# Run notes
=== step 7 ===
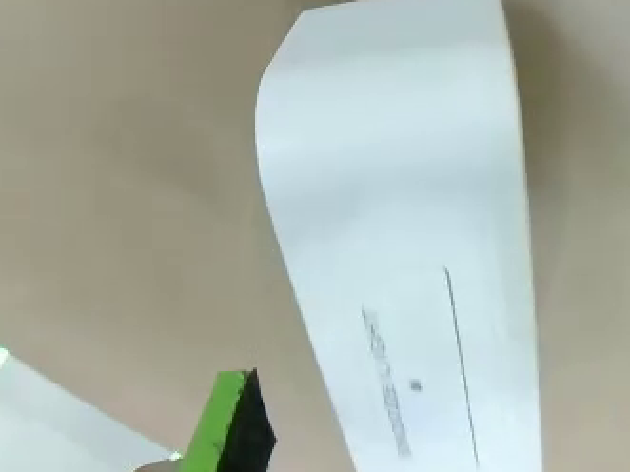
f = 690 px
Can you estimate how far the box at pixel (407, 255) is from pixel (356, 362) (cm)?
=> 3
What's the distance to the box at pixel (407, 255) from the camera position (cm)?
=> 13
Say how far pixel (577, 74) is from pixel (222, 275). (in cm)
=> 13
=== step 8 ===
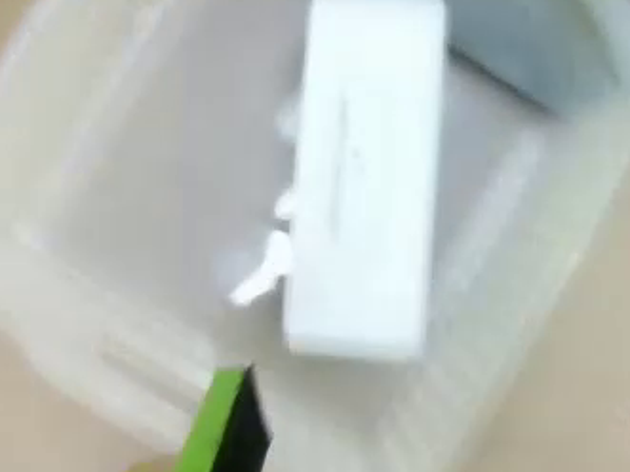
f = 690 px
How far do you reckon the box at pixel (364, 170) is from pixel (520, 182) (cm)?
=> 10
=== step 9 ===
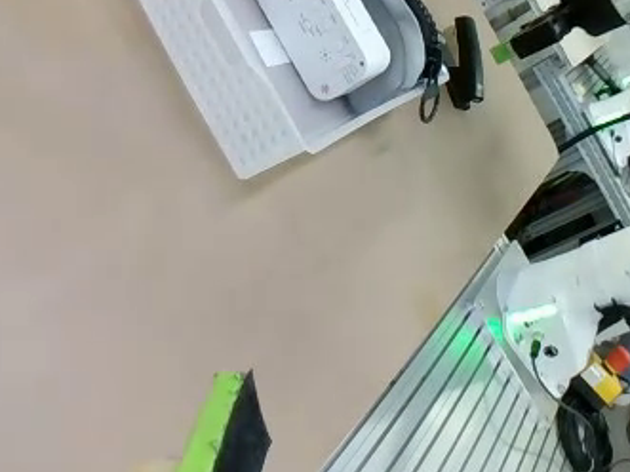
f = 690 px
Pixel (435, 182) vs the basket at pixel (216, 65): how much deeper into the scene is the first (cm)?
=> 25
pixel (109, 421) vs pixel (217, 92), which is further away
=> pixel (217, 92)
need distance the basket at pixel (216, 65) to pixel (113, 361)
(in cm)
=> 22
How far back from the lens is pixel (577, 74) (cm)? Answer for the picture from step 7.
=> 18
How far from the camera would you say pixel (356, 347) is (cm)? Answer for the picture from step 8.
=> 24
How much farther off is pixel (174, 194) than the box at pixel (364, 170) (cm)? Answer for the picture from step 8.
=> 7
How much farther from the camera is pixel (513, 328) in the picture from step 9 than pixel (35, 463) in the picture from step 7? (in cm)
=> 61
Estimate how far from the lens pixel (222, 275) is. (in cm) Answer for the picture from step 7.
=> 24
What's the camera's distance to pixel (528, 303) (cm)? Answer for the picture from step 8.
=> 24
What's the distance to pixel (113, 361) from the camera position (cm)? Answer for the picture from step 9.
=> 38
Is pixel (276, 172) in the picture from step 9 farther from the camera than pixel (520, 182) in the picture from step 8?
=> yes
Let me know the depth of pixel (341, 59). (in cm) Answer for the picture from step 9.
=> 58
